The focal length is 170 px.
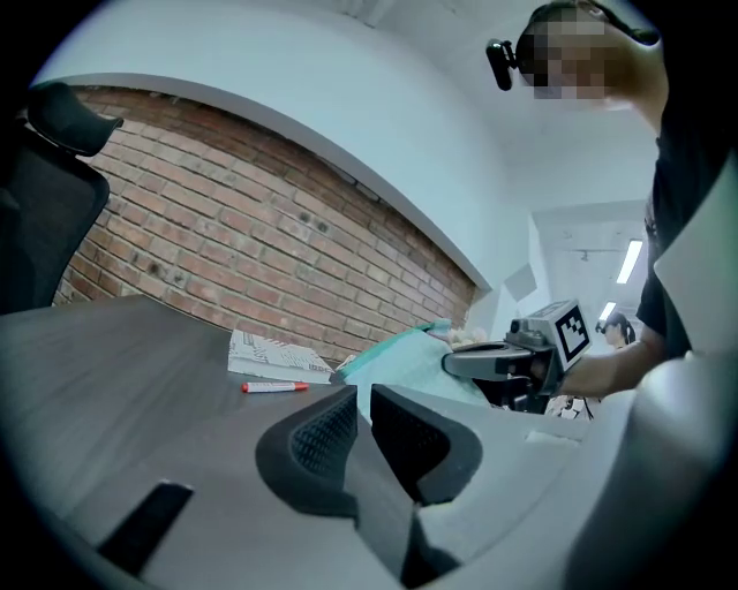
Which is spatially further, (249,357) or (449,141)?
(449,141)

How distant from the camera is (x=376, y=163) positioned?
528mm

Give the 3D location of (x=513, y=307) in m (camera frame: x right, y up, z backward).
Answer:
(1.118, -0.090, -1.120)

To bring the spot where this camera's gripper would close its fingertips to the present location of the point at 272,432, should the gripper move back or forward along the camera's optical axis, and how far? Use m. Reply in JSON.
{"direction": "back", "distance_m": 0.060}

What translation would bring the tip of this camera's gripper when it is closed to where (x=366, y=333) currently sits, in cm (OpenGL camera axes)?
(-2.0, -10.5, -60.2)

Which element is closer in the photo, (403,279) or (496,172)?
(403,279)

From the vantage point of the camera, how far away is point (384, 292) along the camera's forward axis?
0.748 m

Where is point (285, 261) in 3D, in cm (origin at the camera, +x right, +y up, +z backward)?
(-27.6, 11.5, -53.8)

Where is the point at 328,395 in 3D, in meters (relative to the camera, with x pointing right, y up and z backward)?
(-0.023, -0.057, -0.090)

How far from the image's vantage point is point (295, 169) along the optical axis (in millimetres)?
522

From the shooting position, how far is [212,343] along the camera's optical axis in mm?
331

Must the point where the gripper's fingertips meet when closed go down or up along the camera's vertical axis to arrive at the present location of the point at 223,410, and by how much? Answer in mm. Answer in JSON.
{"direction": "down", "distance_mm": 111}

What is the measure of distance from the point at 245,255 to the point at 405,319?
27.70 inches

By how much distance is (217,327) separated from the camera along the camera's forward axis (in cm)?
42.5

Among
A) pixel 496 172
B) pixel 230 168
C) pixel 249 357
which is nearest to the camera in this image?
pixel 249 357

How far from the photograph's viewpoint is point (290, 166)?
510 millimetres

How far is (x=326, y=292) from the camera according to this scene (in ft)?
2.029

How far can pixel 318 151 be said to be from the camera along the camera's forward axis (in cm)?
49.8

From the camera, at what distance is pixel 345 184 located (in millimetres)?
621

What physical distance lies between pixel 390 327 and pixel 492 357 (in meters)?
0.619

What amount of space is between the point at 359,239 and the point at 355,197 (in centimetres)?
17.4

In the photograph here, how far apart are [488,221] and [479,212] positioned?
0.132 metres

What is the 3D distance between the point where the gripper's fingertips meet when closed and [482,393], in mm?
179

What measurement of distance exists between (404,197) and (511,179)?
1.413m

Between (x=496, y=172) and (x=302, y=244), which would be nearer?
(x=302, y=244)

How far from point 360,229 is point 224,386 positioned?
64.5 centimetres

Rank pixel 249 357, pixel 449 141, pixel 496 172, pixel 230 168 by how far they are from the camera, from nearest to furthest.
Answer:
1. pixel 249 357
2. pixel 230 168
3. pixel 449 141
4. pixel 496 172
